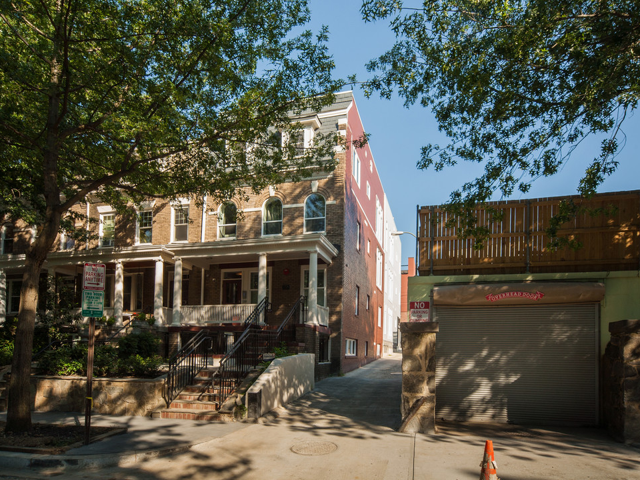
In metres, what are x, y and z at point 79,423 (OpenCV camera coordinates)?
(-5.23, 3.98, 10.61)

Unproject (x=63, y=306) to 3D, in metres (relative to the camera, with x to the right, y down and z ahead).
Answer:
(-10.30, 2.67, 19.61)

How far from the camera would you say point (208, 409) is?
1128 centimetres

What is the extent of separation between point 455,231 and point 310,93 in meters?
4.91

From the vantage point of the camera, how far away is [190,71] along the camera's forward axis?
1084 centimetres

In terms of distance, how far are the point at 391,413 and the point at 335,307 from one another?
8.22m

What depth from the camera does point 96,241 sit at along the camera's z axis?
22.8m

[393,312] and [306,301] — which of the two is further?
[393,312]

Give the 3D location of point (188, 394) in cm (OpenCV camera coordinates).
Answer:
(-318, 373, 1183)

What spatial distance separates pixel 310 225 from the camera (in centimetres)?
2053

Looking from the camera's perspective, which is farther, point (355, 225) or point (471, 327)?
point (355, 225)

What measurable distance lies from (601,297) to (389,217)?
88.1 ft

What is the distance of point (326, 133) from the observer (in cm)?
2096

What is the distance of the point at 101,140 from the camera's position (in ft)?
43.6

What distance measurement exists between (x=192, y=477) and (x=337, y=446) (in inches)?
106

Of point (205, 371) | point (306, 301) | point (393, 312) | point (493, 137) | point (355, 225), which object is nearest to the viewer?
point (493, 137)

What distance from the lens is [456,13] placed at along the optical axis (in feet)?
34.1

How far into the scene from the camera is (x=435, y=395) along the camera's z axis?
10.6 m

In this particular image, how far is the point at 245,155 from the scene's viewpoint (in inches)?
541

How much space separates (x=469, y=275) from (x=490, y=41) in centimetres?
519

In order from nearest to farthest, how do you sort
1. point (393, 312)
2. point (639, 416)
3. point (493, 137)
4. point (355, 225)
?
point (639, 416), point (493, 137), point (355, 225), point (393, 312)

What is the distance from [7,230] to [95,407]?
17321 mm
